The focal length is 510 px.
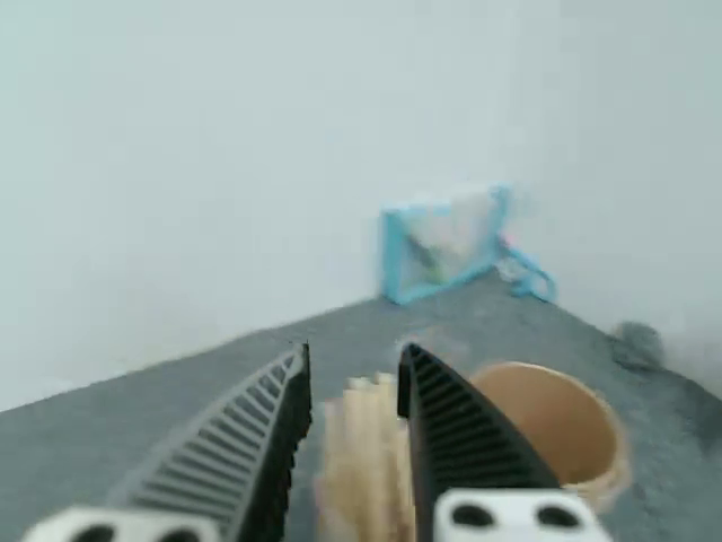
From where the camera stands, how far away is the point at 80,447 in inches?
13.04

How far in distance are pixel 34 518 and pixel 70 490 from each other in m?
0.023

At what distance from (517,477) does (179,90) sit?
37.9 centimetres

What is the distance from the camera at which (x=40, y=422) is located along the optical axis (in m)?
0.342

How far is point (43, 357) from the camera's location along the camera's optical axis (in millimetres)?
396

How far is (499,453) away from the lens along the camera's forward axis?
0.088 meters

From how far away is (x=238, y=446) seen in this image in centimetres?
8.7

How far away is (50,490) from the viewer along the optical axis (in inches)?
12.06

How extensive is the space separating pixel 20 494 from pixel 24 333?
5.08 inches

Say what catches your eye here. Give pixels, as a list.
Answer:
- cup [544, 421]

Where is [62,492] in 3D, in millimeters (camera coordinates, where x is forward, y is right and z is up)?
(306, -171, -135)

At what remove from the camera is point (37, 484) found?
308mm

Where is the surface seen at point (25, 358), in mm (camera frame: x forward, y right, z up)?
(387, -245, -70)

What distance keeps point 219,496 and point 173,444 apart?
1.4cm

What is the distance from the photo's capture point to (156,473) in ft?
0.263
